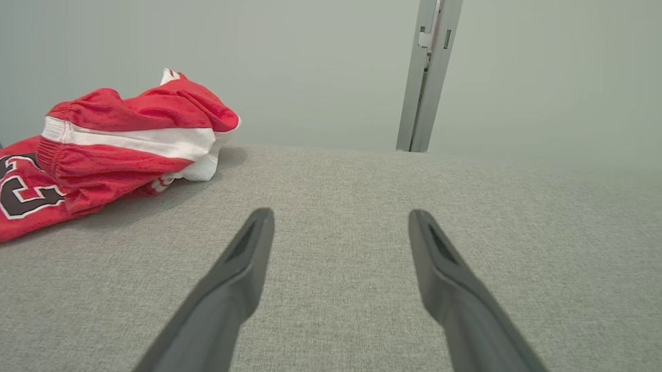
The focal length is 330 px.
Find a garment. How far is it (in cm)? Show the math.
Position in the image: (114, 146)
Edges: (51, 110), (83, 214)
Size in pixels = √((83 - 51)² + (214 - 110)²) = 109 px
Real size ≈ 8.6 cm
Depth = focal length × real size / size in pixels = 330 × 8.6 / 109 = 26.0 cm
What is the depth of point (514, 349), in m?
0.06
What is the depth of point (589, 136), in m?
0.76
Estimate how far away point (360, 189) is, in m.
0.35
